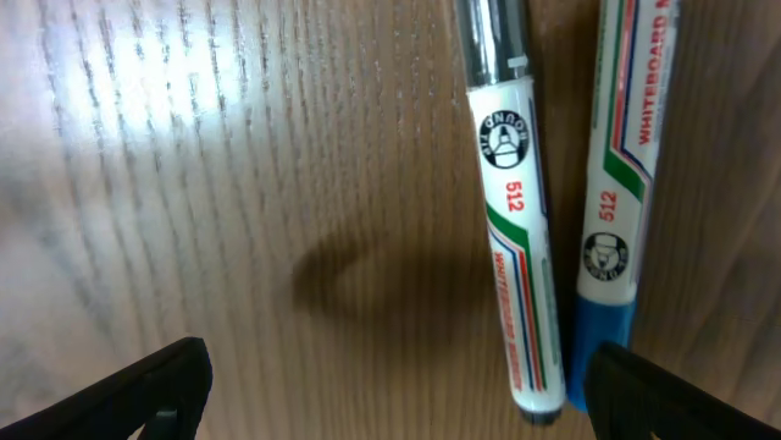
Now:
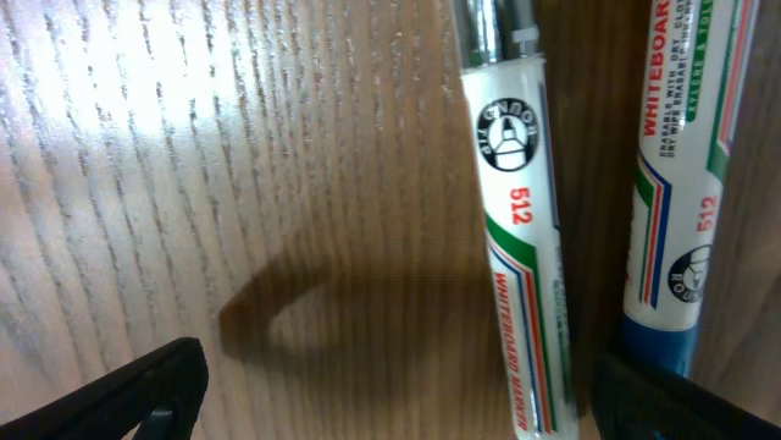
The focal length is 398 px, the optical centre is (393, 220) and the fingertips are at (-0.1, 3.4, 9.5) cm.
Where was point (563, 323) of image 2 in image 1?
[551, 295]
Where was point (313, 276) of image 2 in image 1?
[343, 257]
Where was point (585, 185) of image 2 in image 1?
[568, 178]
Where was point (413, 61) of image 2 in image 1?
[428, 80]
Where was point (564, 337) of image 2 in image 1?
[552, 307]
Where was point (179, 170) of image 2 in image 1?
[235, 168]
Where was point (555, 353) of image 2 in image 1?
[545, 322]
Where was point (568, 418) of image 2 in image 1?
[556, 379]
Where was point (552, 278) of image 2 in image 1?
[540, 256]
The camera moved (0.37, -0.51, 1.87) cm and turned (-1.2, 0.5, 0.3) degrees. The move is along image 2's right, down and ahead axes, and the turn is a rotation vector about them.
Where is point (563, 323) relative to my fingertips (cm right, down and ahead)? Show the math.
Match in image 1: (551, 295)
Lens distortion: small
Without the rotation = (551, 295) rotated by (1.2, -0.5, -0.3) degrees = (547, 285)
Shift in y = 285 - 323 = -38 px
Pixels from centre = 285 - 220 = 65 px
Depth = (focal length · move down - pixels from centre · move ahead) / shift = (398 · (-0.51) - 65 · 1.87) / (-38) = (-202.98 - 121.55) / (-38) = -324.53 / (-38) = 8.5 cm
Right of the camera = (x - centre x) · depth / focal length = (563 - 393) · 8.5 / 398 = 3.6 cm
Down from the camera = (y - centre y) · depth / focal length = (323 - 220) · 8.5 / 398 = 2.2 cm
Offset = (right, down, depth) - fingertips = (3.6, 2.2, 8.5) - (-0.1, 3.4, 9.5) = (3.7, -1.2, -1.0) cm
Between the fingers? maybe
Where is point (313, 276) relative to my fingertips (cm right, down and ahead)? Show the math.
Match in image 1: (343, 257)
Lens distortion: small
Without the rotation = (343, 257) rotated by (1.2, -0.5, -0.3) degrees = (340, 249)
Shift in x = 340 - 313 = 27 px
Pixels from centre = 340 - 393 = -53 px
Depth = (focal length · move right - pixels from centre · move ahead) / shift = (398 · 0.37 - (-53) · 1.87) / 27 = (147.26 - (-99.11)) / 27 = 246.37 / 27 = 9.1 cm
Right of the camera = (x - centre x) · depth / focal length = (313 - 393) · 9.1 / 398 = -1.8 cm
Down from the camera = (y - centre y) · depth / focal length = (276 - 220) · 9.1 / 398 = 1.3 cm
Offset = (right, down, depth) - fingertips = (-1.8, 1.3, 9.1) - (-0.1, 3.4, 9.5) = (-1.7, -2.1, -0.4) cm
Between the fingers? no
